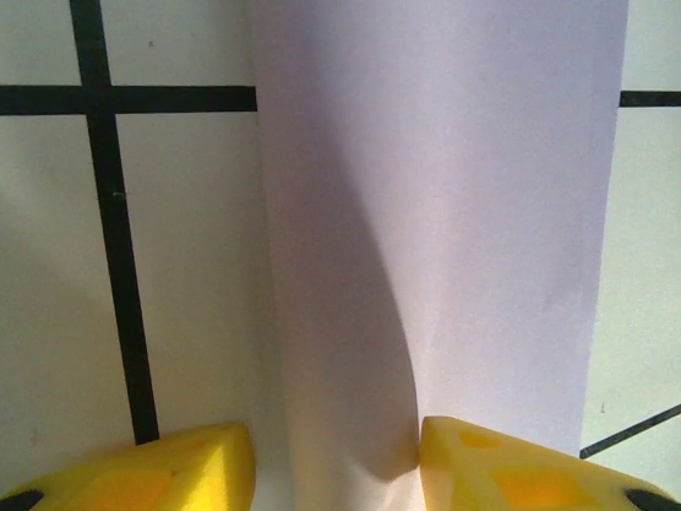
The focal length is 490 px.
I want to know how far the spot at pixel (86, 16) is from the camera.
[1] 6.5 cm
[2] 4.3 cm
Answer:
[1] 6.5 cm
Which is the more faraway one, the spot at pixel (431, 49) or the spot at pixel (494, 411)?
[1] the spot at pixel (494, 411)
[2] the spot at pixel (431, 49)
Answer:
[1] the spot at pixel (494, 411)
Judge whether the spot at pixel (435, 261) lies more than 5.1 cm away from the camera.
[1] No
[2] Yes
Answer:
[2] Yes
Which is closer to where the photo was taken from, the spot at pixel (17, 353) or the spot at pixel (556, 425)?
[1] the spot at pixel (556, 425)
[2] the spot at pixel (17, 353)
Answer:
[2] the spot at pixel (17, 353)
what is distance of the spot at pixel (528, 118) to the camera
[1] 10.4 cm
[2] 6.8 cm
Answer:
[1] 10.4 cm
